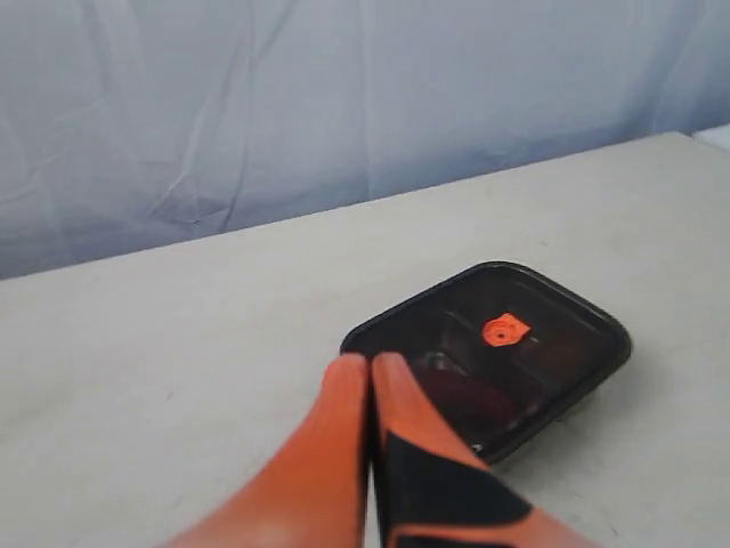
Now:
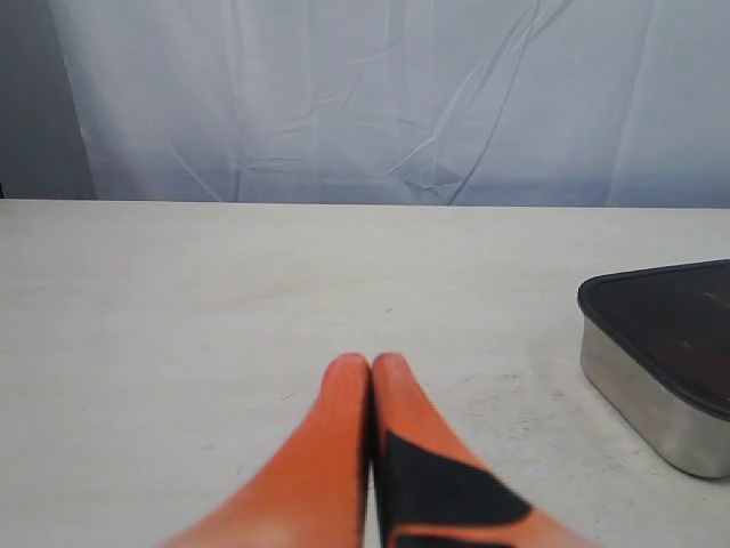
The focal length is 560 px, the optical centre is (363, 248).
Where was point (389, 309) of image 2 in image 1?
[167, 400]
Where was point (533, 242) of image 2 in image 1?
[304, 267]
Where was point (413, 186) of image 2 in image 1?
[178, 223]
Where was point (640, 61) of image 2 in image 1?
[365, 66]
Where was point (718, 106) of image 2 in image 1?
[439, 95]
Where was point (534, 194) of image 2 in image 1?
[301, 203]
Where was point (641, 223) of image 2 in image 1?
[396, 217]
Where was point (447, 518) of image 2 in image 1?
on the gripper
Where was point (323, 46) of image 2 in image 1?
[25, 104]
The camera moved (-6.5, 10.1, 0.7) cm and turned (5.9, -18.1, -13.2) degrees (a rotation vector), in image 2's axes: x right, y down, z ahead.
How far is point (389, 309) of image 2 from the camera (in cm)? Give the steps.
In image 1: (167, 400)
Lens distortion: small
Without the rotation = (167, 400) rotated by (-5.9, 18.1, 13.2) degrees = (313, 424)
Parallax in y = 424 - 309 = 115 px
Pixels from centre = 424 - 248 = 176 px
Depth = (focal length * move down - pixels from centre * move ahead) / parallax = (560 * 10.1 - 176 * 0.7) / 115 = (5656 - 123.2) / 115 = 5532.8 / 115 = 48.1 cm
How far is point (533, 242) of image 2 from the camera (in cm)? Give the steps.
In image 1: (304, 267)
Lens distortion: small
Without the rotation = (304, 267) rotated by (-5.9, 18.1, 13.2) degrees = (472, 332)
Parallax in y = 332 - 242 = 90 px
Pixels from centre = 332 - 248 = 84 px
Depth = (focal length * move down - pixels from centre * move ahead) / parallax = (560 * 10.1 - 84 * 0.7) / 90 = (5656 - 58.8) / 90 = 5597.2 / 90 = 62.2 cm
